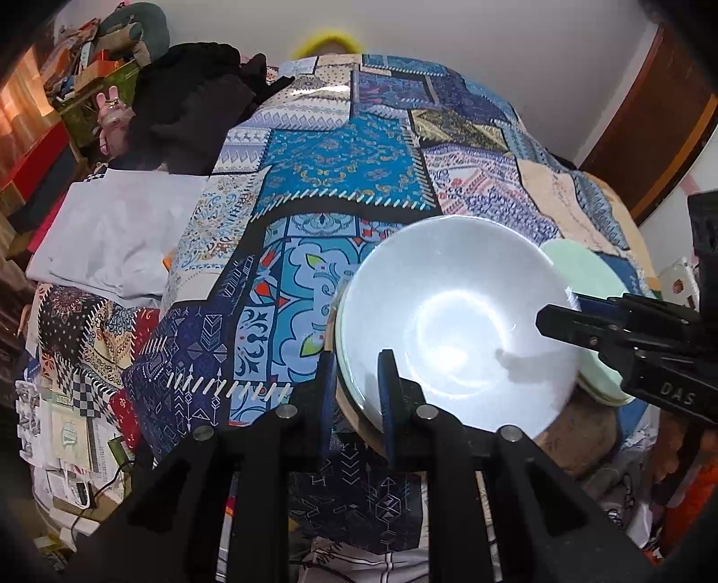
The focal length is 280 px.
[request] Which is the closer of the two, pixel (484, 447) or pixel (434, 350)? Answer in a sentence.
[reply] That would be pixel (484, 447).
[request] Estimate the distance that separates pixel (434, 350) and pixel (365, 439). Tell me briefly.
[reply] 6.8 cm
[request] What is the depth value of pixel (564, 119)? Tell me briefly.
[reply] Around 136.0 cm.
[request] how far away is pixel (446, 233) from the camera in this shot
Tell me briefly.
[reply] Looks like 15.9 cm.
